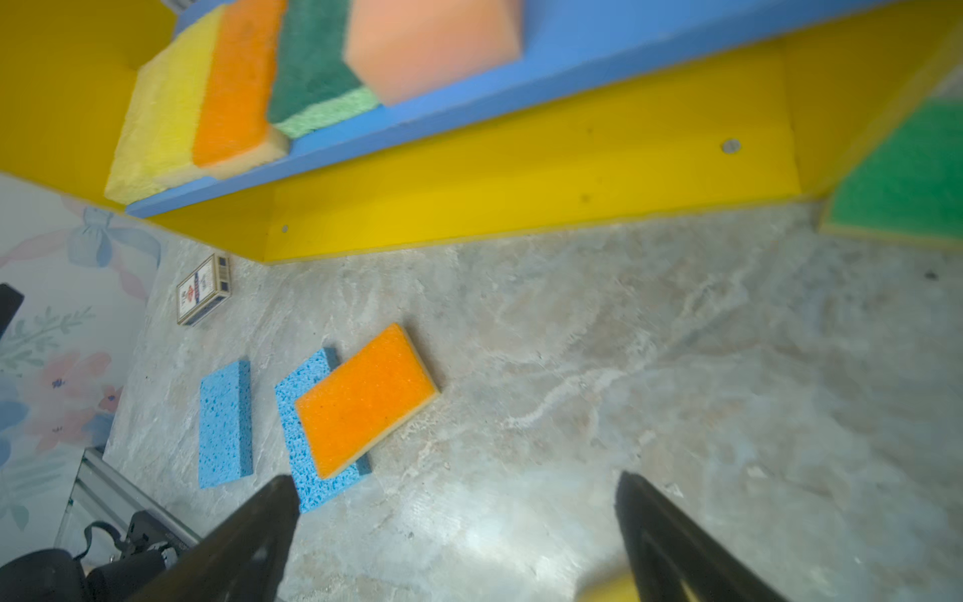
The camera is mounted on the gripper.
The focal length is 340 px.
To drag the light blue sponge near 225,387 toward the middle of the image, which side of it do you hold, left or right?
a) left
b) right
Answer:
b) right
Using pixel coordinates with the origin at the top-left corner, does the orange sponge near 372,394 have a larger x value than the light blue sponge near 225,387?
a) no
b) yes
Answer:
b) yes
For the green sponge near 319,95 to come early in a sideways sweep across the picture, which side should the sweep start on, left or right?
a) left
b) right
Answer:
a) left
